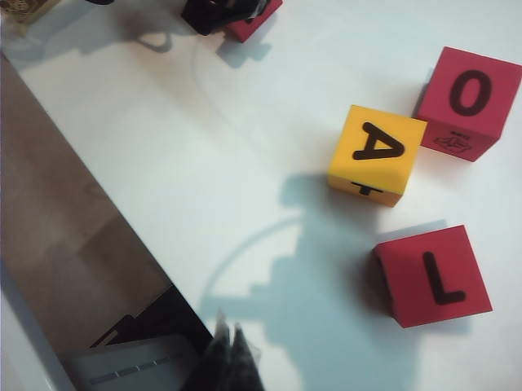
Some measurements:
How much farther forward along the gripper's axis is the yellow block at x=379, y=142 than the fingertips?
6.4 inches ahead.

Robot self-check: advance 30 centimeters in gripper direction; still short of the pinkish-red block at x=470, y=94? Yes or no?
no

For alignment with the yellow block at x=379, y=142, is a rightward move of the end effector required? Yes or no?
yes

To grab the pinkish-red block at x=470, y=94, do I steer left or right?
Going by the photo, right.

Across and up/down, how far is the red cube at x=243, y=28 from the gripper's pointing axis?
It's 0.6 inches to the left and 1.4 inches up.

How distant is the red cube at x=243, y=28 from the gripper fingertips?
Distance is 11.3 inches.

